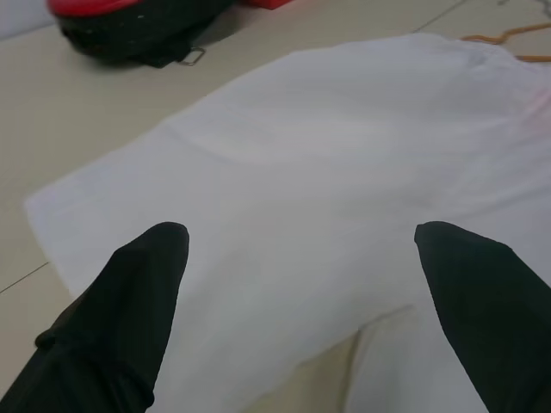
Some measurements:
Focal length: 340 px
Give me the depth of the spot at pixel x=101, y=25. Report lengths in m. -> 0.322 metres from the camera.
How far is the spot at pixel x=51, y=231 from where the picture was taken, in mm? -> I'd estimate 218 millimetres.
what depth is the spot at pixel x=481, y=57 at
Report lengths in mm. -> It's 329 millimetres away.
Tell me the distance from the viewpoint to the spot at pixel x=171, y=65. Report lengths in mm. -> Roughly 371 millimetres.
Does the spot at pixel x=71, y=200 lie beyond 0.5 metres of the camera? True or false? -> False
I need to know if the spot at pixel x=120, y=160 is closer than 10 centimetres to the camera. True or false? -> False
